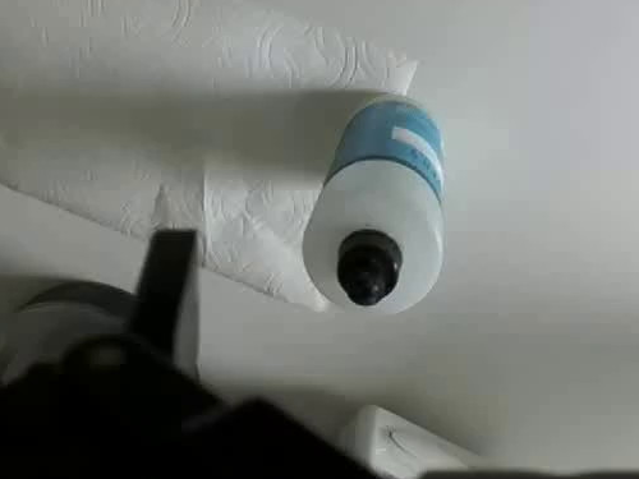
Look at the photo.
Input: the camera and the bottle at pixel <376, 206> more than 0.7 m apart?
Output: No
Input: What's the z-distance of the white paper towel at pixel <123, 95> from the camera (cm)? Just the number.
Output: 57.2
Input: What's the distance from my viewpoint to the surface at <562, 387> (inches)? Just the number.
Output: 24.4
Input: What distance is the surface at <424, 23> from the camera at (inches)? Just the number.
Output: 21.4
